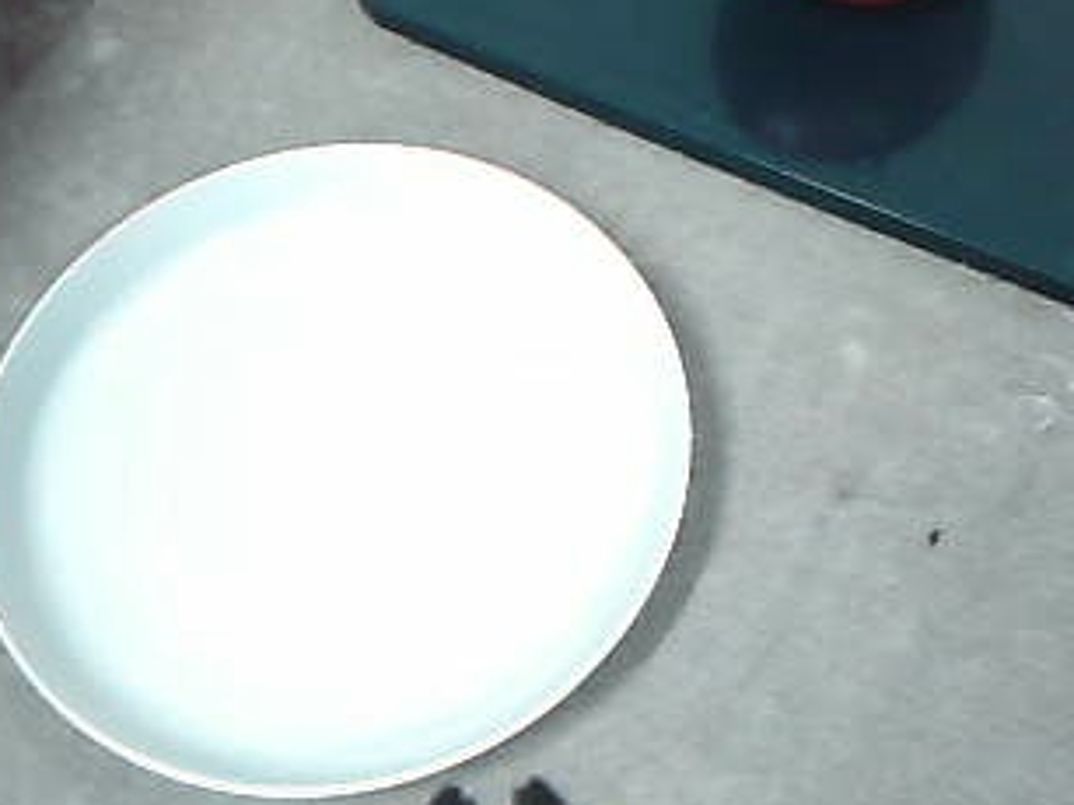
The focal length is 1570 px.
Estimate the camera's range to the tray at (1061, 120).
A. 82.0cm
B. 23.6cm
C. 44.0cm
C
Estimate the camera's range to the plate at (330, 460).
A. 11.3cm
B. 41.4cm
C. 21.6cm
B
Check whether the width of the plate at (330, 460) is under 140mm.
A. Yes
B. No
B
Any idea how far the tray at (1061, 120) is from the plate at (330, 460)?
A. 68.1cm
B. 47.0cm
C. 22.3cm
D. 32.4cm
C
